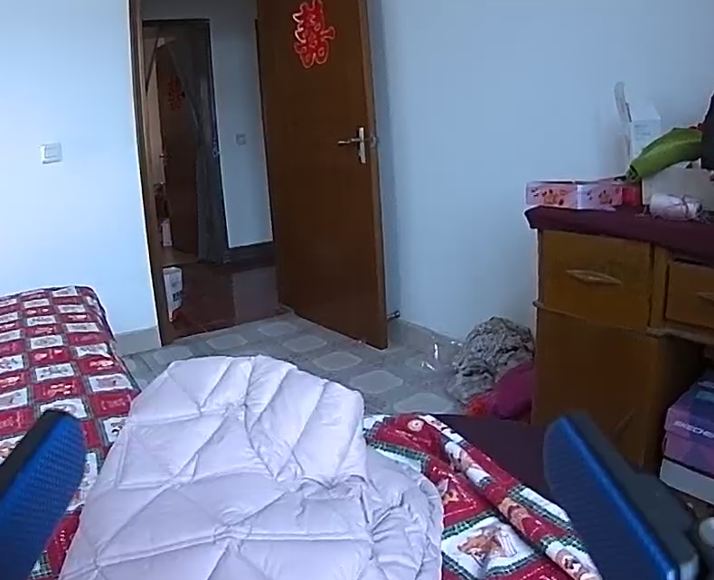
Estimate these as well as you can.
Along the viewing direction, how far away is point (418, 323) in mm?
Maybe 2523 mm.
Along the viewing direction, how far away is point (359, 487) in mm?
Maybe 424 mm.
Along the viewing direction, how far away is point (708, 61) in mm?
Maybe 1158 mm.
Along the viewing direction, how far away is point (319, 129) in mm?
Maybe 2667 mm.
